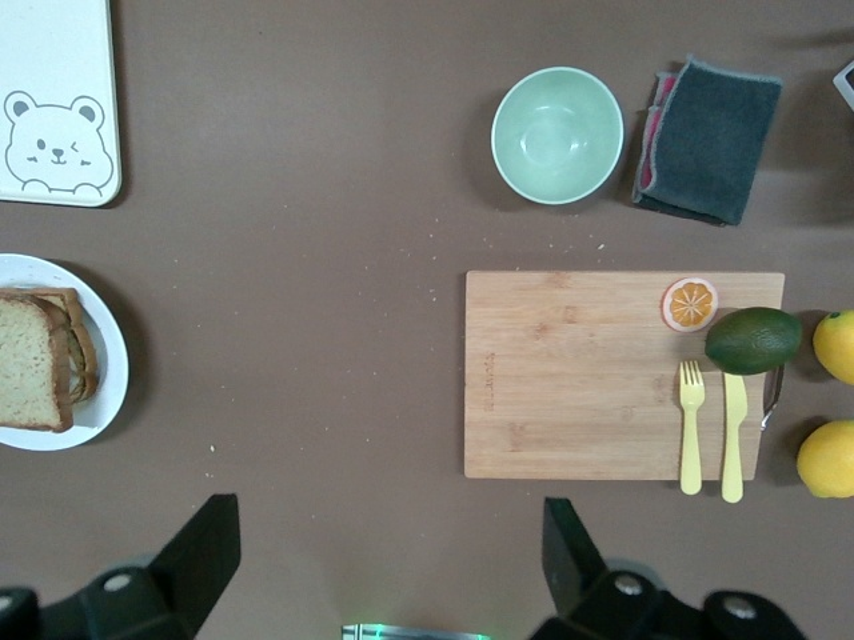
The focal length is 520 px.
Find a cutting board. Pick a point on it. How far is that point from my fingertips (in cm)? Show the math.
Where the fingertips would meet: at (396, 510), depth ≈ 16.4 cm
Cutting board: at (574, 354), depth ≈ 55.5 cm
Ahead = object depth - fingertip depth = 55.5 - 16.4 = 39.1 cm
Right of the fingertips ≈ 16.5 cm
Down from the fingertips ≈ -2.6 cm
Total distance = √(ahead² + right² + down²) = √(39.1² + 16.5² + (-2.6)²) = 42.5 cm
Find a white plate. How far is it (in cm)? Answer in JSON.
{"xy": [96, 412], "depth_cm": 58.4}
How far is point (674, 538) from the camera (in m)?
0.615
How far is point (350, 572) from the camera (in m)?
0.649
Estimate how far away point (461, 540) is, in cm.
63.1
